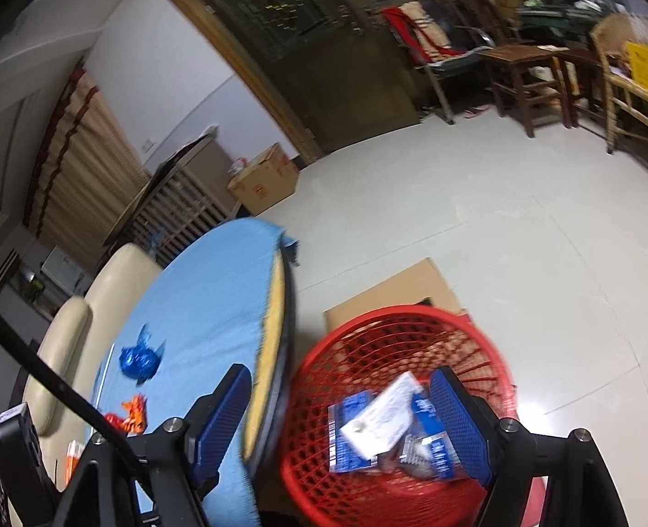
<question>How much further from the camera does the beige chair @ <105, 284> appear to be than the white medicine box @ <386, 419>? Give it in centimetres. A rough figure will do.</question>
<answer>60</answer>
<question>In three-dimensional space, how far apart are the blue wrapper @ <140, 359> and the orange wrapper @ <133, 410>? Give it in centimetres. A rough figure will do.</question>
<answer>10</answer>
<question>Could you work out the distance between point <387, 168> and point <516, 94>? Give it in centimetres. A rough figure will do.</question>
<answer>98</answer>
